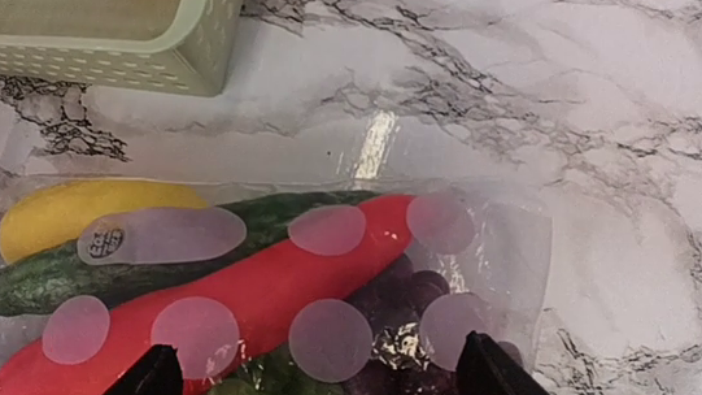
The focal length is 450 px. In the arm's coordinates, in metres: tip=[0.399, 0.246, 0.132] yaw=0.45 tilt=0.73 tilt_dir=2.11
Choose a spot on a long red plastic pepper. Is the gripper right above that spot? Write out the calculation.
Long red plastic pepper: pixel (266, 287)
Where the gripper would land: (327, 340)
Offset right in the picture ≈ -0.019 m
Offset up in the picture ≈ 0.016 m
Picture right, in the arm's axes = (cos(yaw), sin(yaw)) = (cos(0.45), sin(0.45)) = (0.900, 0.435)
Picture up, in the arm's axes = (-sin(yaw), cos(yaw)) = (-0.435, 0.900)
Move = offset right × picture right + offset up × picture up = -0.019 × (0.900, 0.435) + 0.016 × (-0.435, 0.900) = (-0.024, 0.006) m
Target = tip + move = (0.399, 0.246) + (-0.024, 0.006) = (0.375, 0.252) m
Distance to move = √((-0.024)² + 0.006²) = 0.025 m
Lined up (within 0.02 m)? 0.025 ≥ 0.02, so no
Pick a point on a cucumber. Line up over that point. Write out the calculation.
Cucumber: pixel (44, 280)
Where the gripper would land: (327, 340)
Offset right in the picture ≈ -0.105 m
Offset up in the picture ≈ 0.013 m
Picture right, in the arm's axes = (cos(yaw), sin(yaw)) = (cos(0.45), sin(0.45)) = (0.900, 0.435)
Picture up, in the arm's axes = (-sin(yaw), cos(yaw)) = (-0.435, 0.900)
Move = offset right × picture right + offset up × picture up = -0.105 × (0.900, 0.435) + 0.013 × (-0.435, 0.900) = (-0.100, -0.034) m
Target = tip + move = (0.399, 0.246) + (-0.100, -0.034) = (0.299, 0.212) m
Distance to move = √((-0.100)² + (-0.034)²) = 0.106 m
Lined up before the move (within 0.02 m)? 0.106 ≥ 0.02, so no
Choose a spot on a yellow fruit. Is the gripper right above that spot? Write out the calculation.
Yellow fruit: pixel (48, 218)
Where the gripper would land: (327, 340)
Offset right in the picture ≈ -0.125 m
Offset up in the picture ≈ 0.038 m
Picture right, in the arm's axes = (cos(yaw), sin(yaw)) = (cos(0.45), sin(0.45)) = (0.900, 0.435)
Picture up, in the arm's axes = (-sin(yaw), cos(yaw)) = (-0.435, 0.900)
Move = offset right × picture right + offset up × picture up = -0.125 × (0.900, 0.435) + 0.038 × (-0.435, 0.900) = (-0.129, -0.020) m
Target = tip + move = (0.399, 0.246) + (-0.129, -0.020) = (0.270, 0.226) m
Distance to move = √((-0.129)² + (-0.020)²) = 0.131 m
Lined up (within 0.02 m)? 0.131 ≥ 0.02, so no
